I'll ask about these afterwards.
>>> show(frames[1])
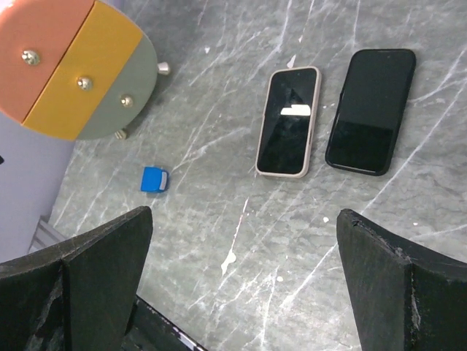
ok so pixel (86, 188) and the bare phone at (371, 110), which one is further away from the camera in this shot Pixel (86, 188)
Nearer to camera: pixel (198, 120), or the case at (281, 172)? The case at (281, 172)
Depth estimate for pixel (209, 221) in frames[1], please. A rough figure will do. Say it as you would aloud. Forty-eight centimetres
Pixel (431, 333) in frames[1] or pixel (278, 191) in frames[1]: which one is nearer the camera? Pixel (431, 333) in frames[1]
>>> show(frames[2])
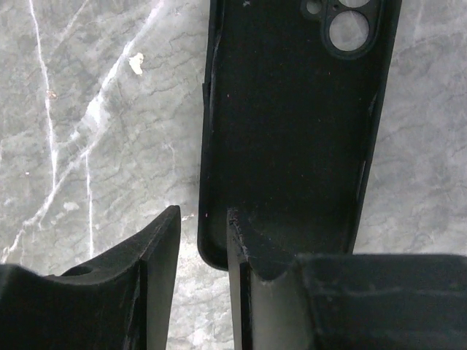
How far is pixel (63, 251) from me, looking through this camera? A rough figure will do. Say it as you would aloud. Eighteen centimetres
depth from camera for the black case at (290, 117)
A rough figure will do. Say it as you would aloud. Fifteen centimetres
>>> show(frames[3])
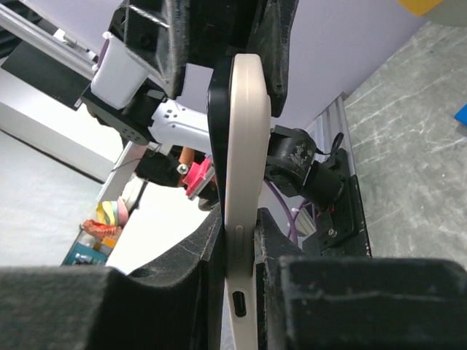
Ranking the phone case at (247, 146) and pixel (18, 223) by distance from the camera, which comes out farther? Pixel (18, 223)
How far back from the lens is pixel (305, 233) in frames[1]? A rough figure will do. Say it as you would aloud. Thirty-nine centimetres
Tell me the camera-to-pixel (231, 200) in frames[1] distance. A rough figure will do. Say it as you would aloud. Forty-six centimetres
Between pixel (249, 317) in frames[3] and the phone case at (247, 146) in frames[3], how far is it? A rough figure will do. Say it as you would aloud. Eight centimetres
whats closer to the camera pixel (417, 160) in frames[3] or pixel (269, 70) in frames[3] Pixel (269, 70) in frames[3]
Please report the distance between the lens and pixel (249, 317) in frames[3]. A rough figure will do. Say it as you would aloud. Fourteen centimetres
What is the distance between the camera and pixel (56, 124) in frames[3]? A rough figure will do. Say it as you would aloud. Three hundred thirty-six centimetres
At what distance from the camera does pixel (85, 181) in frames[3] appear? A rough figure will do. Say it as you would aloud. Three hundred forty-nine centimetres
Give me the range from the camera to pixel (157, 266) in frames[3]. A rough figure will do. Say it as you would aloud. Eight centimetres
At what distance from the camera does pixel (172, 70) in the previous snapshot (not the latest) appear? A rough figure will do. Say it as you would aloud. Fifteen centimetres
